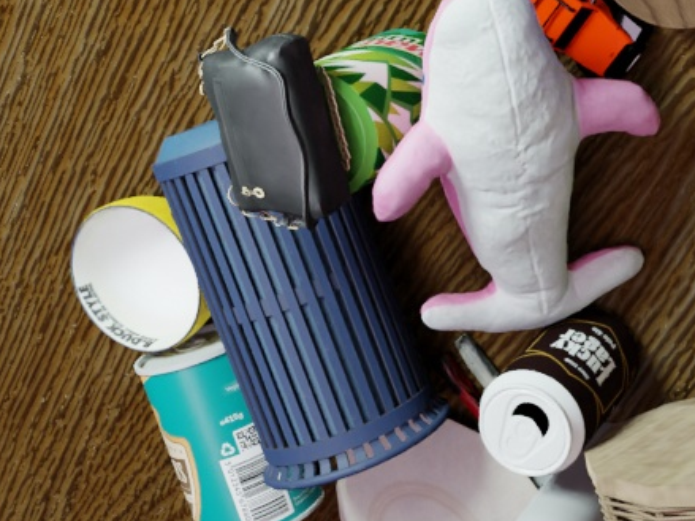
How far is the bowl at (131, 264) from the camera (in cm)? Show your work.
Opposite edges: (106, 204), (164, 351)
Physical size ~ 12.0 cm
Size in the image = sqrt((164 - 106)**2 + (351 - 204)**2) = 158 px
Focal length ~ 1450 px
Distance = focal length * physical size / size in the image = 1450 * 12.0 / 158 = 110.1 cm
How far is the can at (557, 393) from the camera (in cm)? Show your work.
Opposite edges: (490, 455), (630, 330)
Physical size ~ 12.3 cm
Size in the image = sqrt((630 - 490)**2 + (455 - 330)**2) = 188 px
Distance = focal length * physical size / size in the image = 1450 * 12.3 / 188 = 94.9 cm
